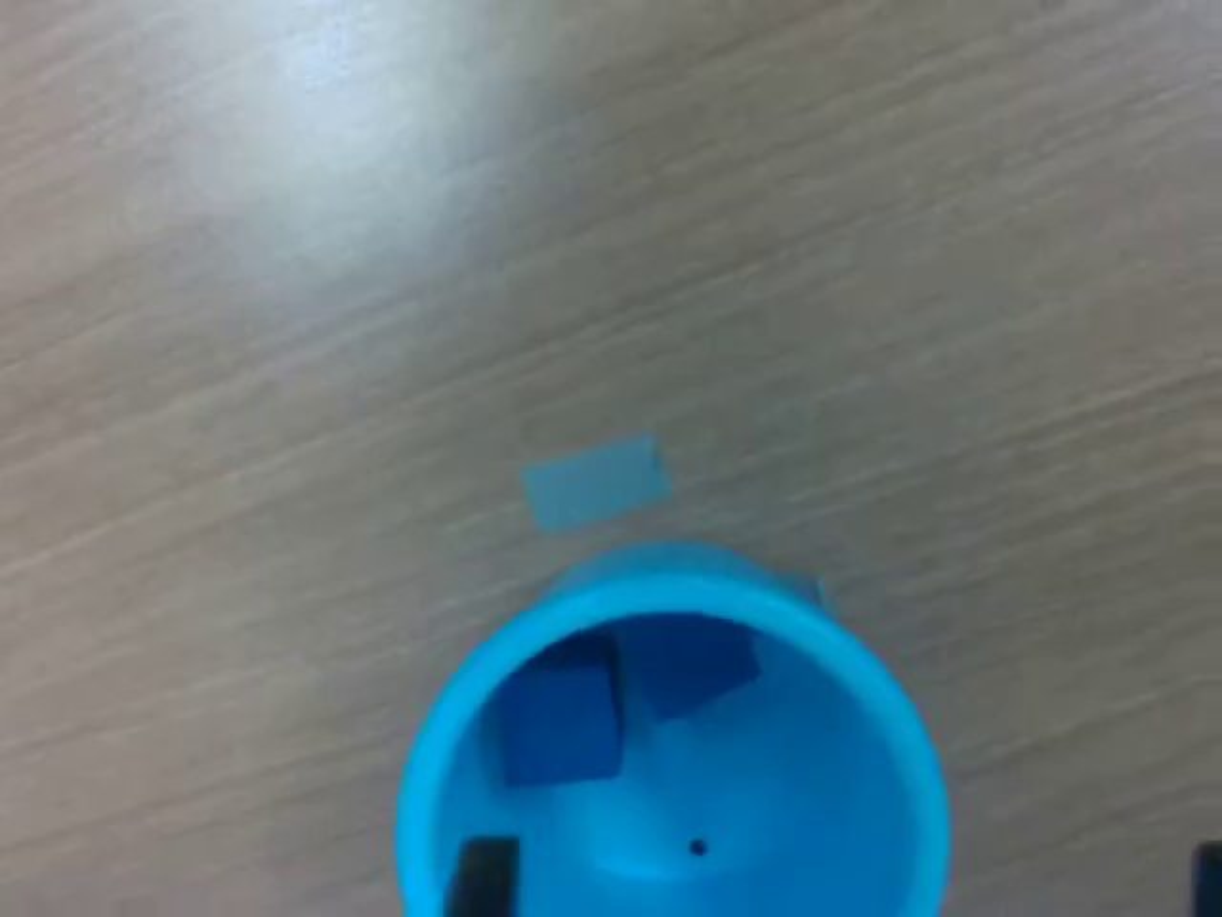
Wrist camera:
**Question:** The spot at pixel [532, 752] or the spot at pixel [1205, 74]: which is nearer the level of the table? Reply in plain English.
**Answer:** Of the spot at pixel [532, 752] and the spot at pixel [1205, 74], the spot at pixel [1205, 74] is lower.

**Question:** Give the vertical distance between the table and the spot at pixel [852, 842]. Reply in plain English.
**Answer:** Relative to the table, the height of the spot at pixel [852, 842] is 1.6 in.

